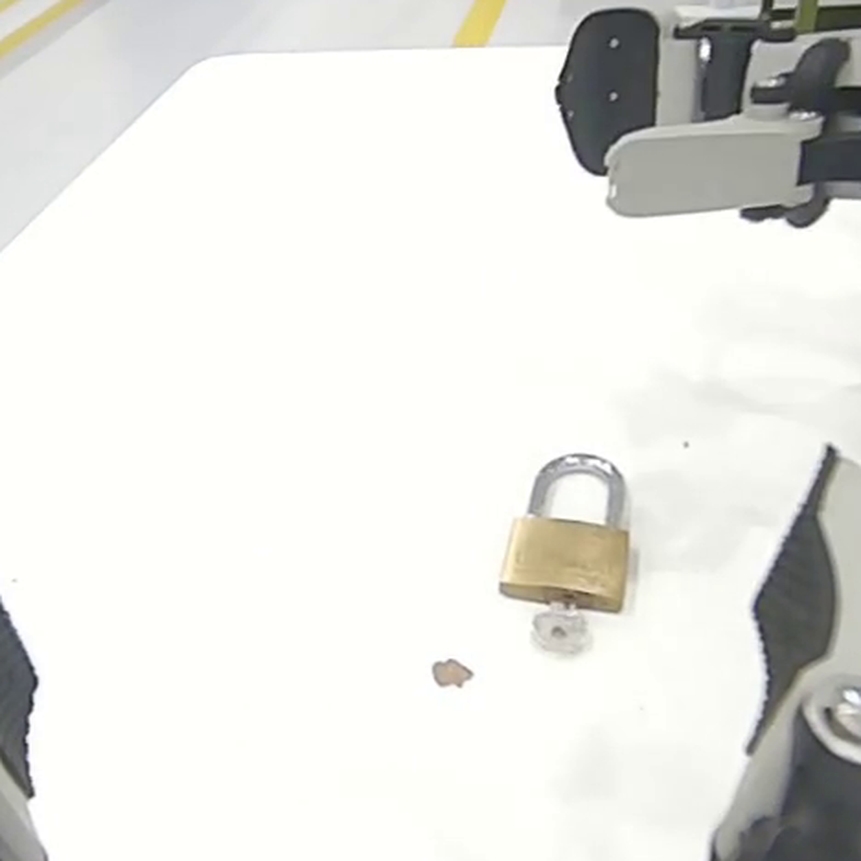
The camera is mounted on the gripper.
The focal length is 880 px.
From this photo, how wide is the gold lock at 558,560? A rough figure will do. 4 centimeters
